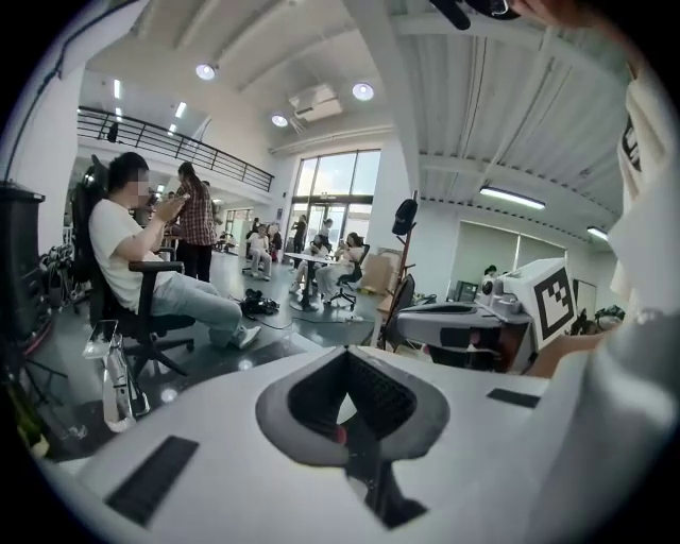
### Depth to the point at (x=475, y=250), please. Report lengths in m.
~3.392 metres

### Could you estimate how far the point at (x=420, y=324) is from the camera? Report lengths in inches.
~5.6 inches

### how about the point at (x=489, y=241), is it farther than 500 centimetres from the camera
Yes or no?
no

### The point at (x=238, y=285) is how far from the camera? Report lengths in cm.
~252.0 centimetres

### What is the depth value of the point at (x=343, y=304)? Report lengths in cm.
~277.5 centimetres

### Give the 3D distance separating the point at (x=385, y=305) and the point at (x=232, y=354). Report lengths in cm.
~138.0 centimetres

